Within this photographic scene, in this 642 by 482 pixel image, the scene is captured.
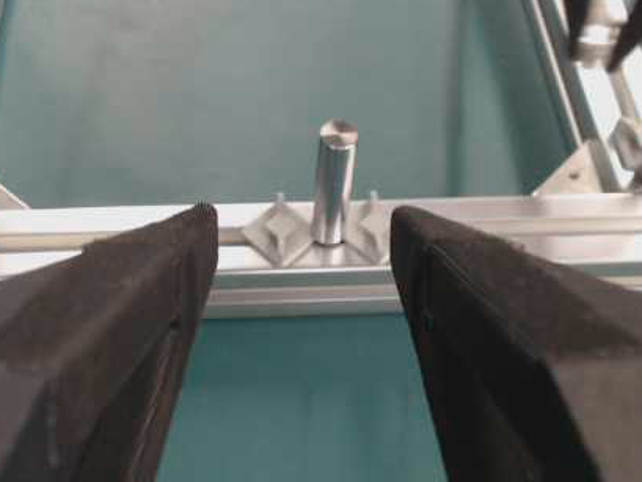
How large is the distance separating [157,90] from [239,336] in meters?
0.127

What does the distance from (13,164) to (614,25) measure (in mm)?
257

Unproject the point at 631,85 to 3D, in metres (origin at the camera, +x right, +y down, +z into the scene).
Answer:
(0.123, -0.062, 0.401)

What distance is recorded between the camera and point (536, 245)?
1.171 feet

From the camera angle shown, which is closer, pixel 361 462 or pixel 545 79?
pixel 361 462

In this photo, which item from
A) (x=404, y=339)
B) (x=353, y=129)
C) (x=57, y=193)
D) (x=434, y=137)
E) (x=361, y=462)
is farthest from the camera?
(x=434, y=137)

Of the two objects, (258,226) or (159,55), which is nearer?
(258,226)

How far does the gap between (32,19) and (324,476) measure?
0.823 feet

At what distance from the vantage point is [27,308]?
0.092m

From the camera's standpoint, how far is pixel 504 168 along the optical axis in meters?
0.410

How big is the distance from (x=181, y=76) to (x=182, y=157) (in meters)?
0.047

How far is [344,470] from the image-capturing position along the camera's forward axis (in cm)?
33.0

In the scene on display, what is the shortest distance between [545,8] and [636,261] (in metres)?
0.147

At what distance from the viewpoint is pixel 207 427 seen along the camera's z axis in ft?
1.100

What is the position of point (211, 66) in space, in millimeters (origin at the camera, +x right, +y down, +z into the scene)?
(-48, -77, 436)

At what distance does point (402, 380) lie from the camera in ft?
1.150

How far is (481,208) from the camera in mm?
361

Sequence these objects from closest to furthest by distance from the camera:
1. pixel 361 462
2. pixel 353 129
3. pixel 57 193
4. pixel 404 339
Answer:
1. pixel 353 129
2. pixel 361 462
3. pixel 404 339
4. pixel 57 193

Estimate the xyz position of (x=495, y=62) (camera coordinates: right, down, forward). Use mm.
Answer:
(78, -80, 448)

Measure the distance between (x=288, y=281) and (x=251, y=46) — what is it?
14.1cm

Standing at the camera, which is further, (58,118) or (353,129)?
(58,118)

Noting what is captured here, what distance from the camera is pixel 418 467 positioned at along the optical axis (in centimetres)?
33.2

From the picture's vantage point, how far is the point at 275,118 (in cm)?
41.9
